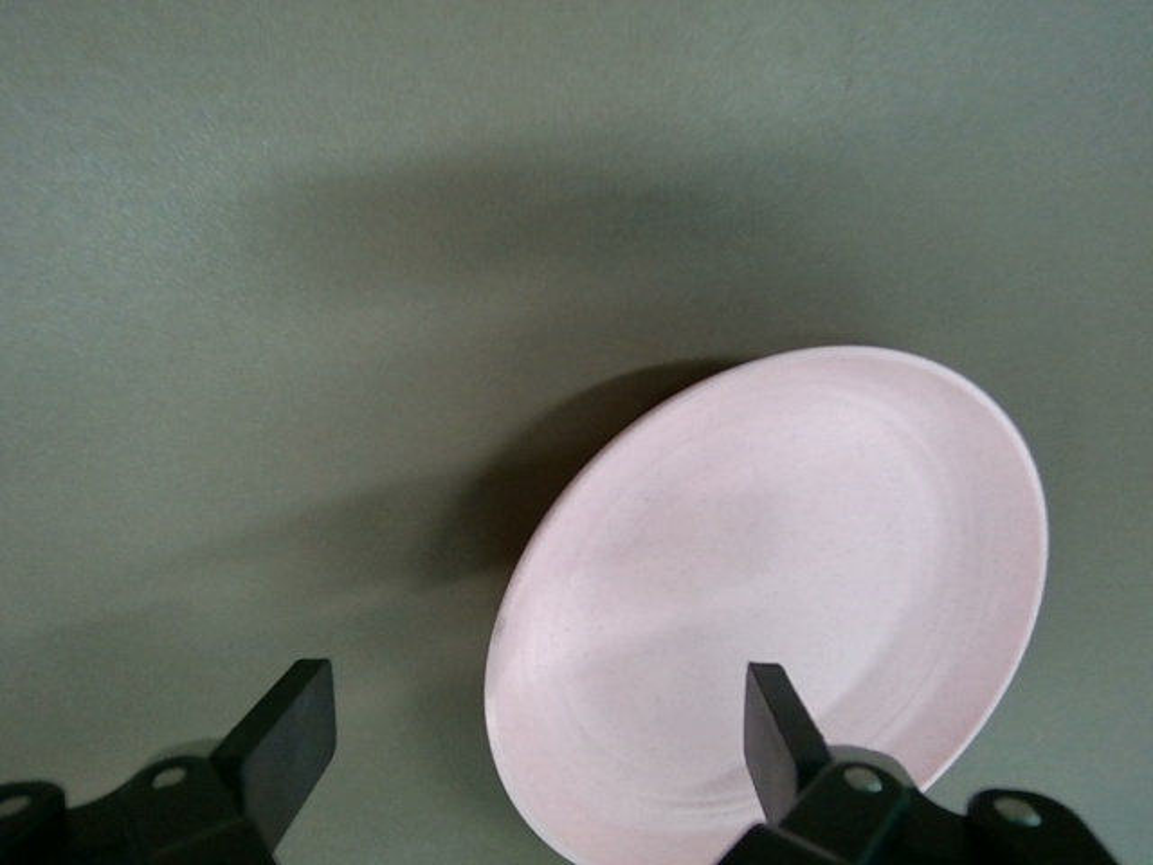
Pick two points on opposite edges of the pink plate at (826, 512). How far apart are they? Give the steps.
Physical size ≈ 19.2 cm
Edge pixels: (484, 702), (1042, 499)
Size in the image = √((1042 - 484)² + (702 - 499)²) = 594 px
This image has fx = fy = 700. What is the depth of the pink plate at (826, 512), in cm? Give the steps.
Depth = focal length · physical size / size in the image = 700 · 19.2 / 594 = 22.6 cm
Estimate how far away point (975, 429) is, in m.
0.224
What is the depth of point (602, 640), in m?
0.235
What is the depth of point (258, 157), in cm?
17.1
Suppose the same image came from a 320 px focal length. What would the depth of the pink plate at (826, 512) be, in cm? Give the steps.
Depth = focal length · physical size / size in the image = 320 · 19.2 / 594 = 10.3 cm
